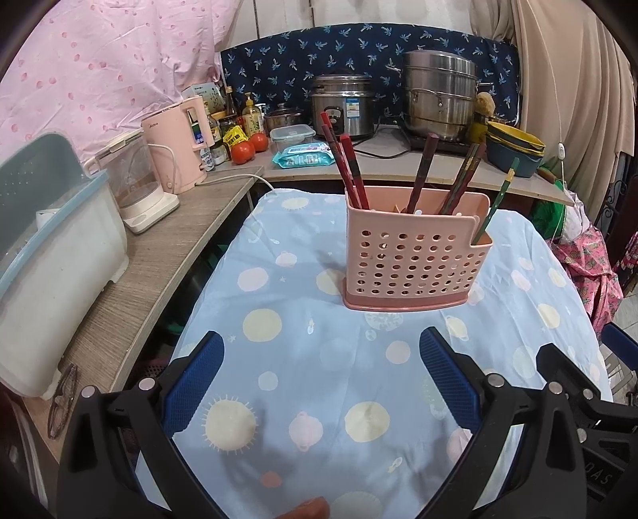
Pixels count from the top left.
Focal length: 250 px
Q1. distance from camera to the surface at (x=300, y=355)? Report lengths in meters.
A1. 0.273

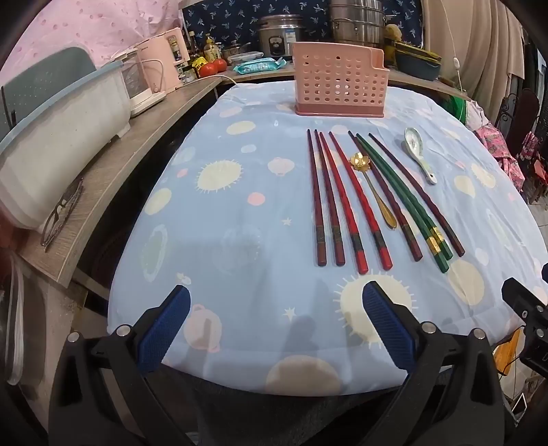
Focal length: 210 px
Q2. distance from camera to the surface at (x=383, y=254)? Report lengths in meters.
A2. 0.171

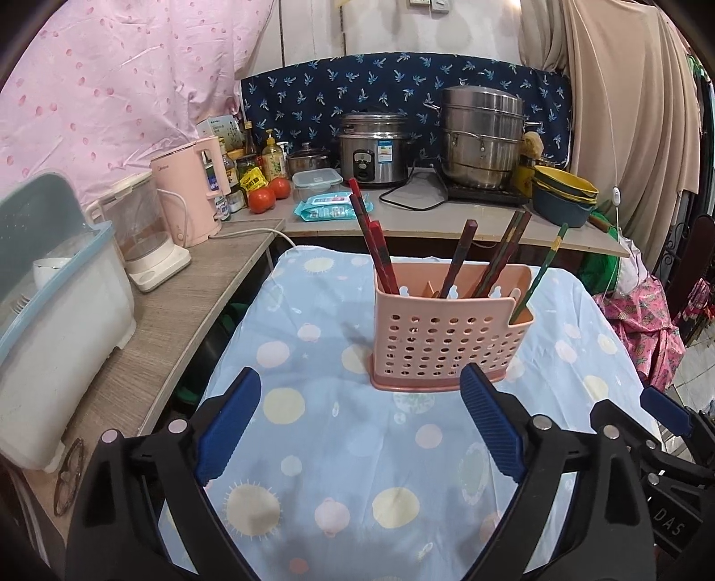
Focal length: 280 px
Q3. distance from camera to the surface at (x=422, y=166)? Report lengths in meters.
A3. 1.099

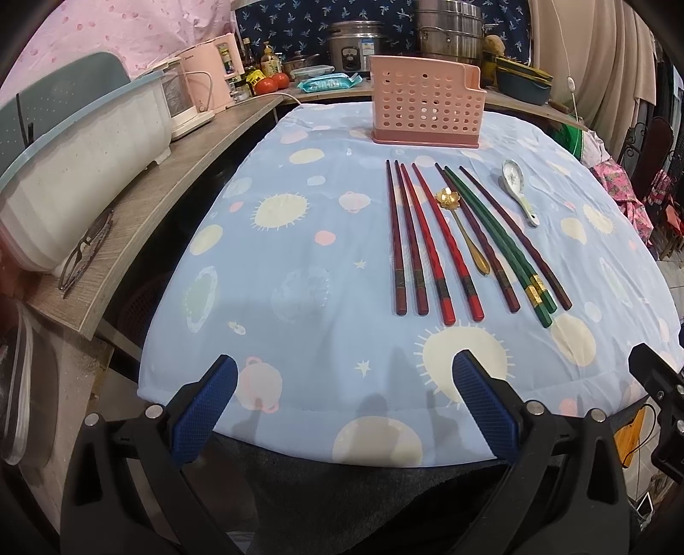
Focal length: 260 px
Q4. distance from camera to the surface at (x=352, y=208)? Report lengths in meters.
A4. 0.273

